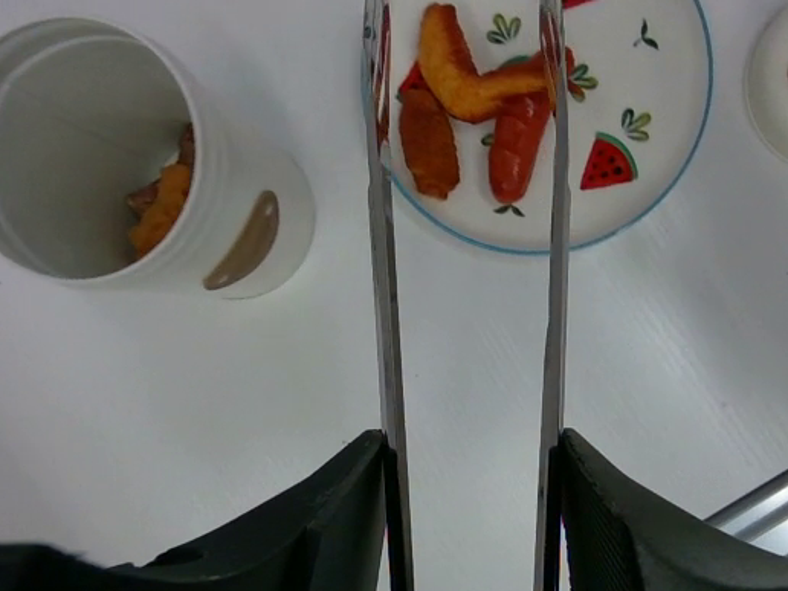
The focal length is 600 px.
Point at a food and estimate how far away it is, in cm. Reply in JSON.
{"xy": [425, 125], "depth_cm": 34.9}
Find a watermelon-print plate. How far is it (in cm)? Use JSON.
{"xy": [643, 72], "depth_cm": 35.6}
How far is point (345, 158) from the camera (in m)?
0.37
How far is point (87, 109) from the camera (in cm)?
27.8
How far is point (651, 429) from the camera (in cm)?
38.2
